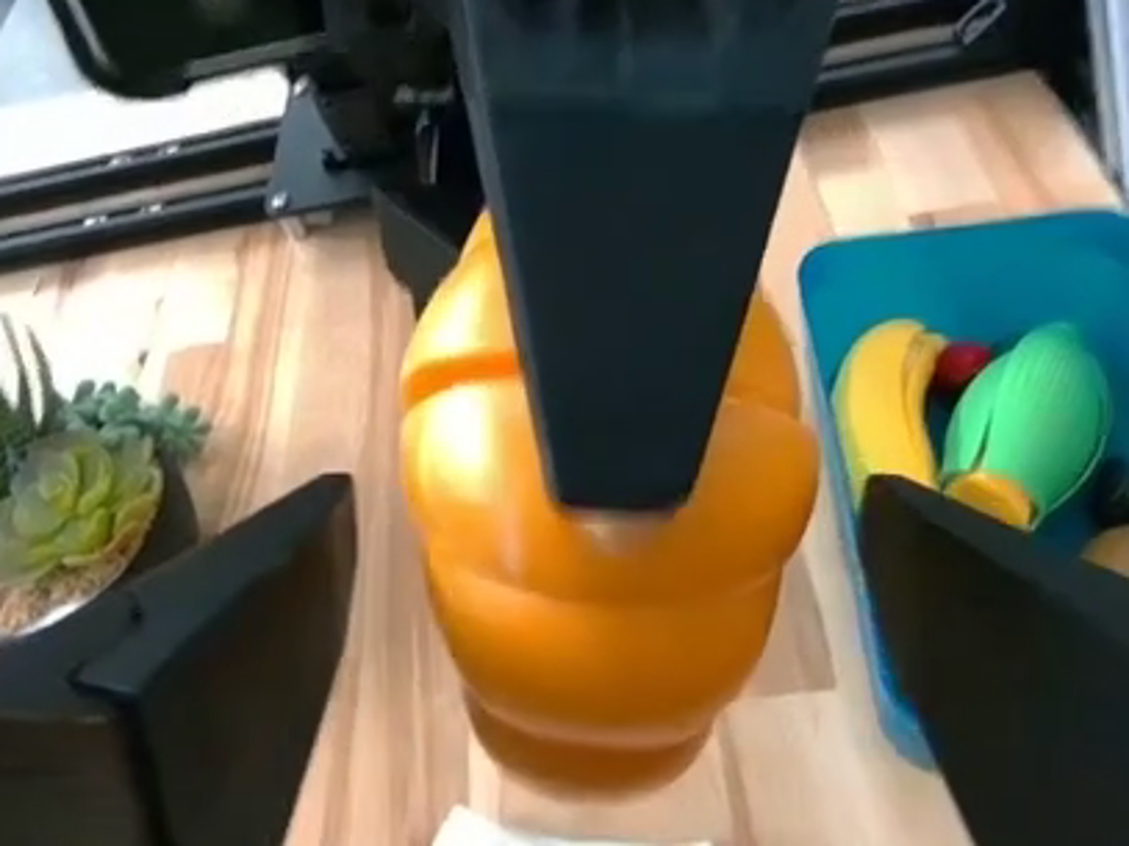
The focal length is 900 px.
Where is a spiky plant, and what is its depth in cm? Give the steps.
Pixel: (106, 409)
Edge pixels: (70, 399), (207, 437)
Span in the image = sqrt((207 - 70)^2 + (437 - 399)^2) = 142 px
Physical span: about 6.3 cm
Distance = focal length * physical span / span in the image = 900 * 6.3 / 142 = 39.9 cm
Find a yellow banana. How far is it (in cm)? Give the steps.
Pixel: (889, 361)
Edge pixels: (832, 408), (921, 414)
Span in the image = sqrt((921 - 832)^2 + (414 - 408)^2) = 89 px
Physical span: about 3.2 cm
Distance = focal length * physical span / span in the image = 900 * 3.2 / 89 = 32.4 cm
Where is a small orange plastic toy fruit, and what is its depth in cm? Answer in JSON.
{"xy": [606, 633], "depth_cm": 8.8}
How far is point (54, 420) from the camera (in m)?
0.363
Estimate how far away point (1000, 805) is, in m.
0.082
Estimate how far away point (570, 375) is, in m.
0.074
